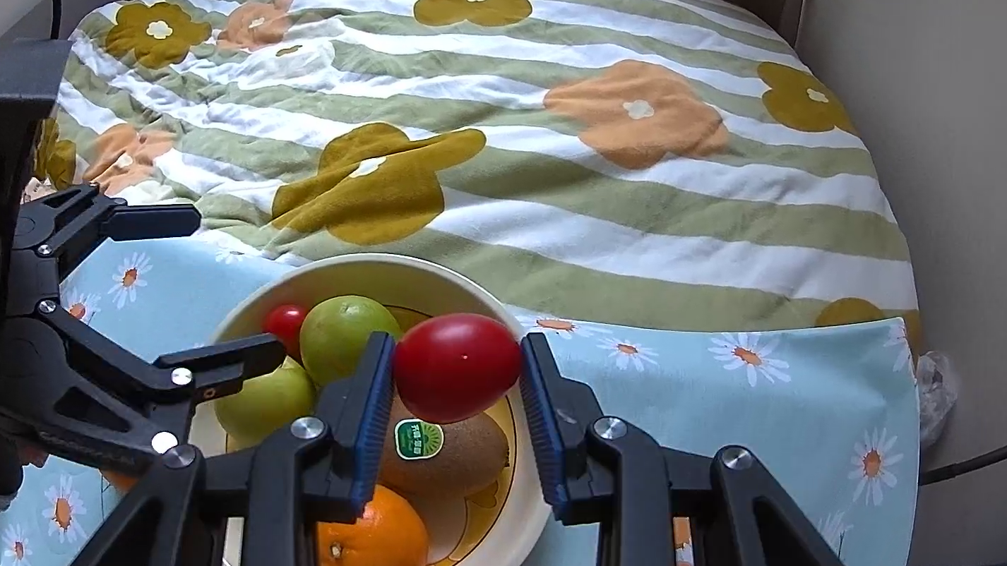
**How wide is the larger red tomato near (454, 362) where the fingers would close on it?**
3.2 cm

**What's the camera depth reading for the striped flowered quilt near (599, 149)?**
53.8 cm

